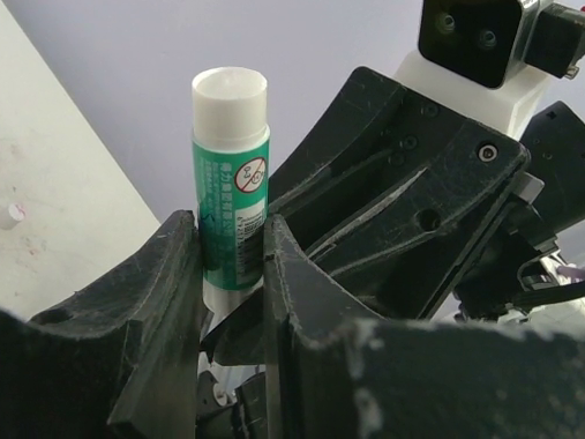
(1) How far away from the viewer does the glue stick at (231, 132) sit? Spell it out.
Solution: five inches
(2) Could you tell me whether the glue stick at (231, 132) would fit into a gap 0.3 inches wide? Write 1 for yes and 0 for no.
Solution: 0
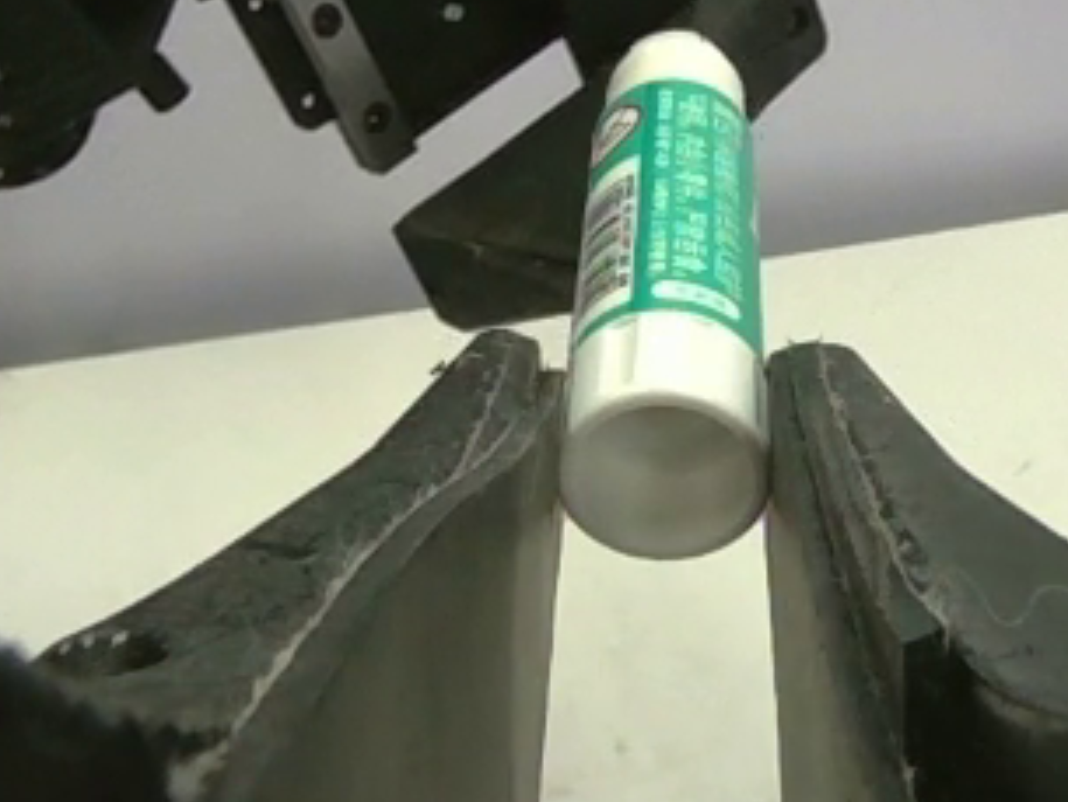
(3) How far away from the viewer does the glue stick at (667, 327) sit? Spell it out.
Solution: five inches
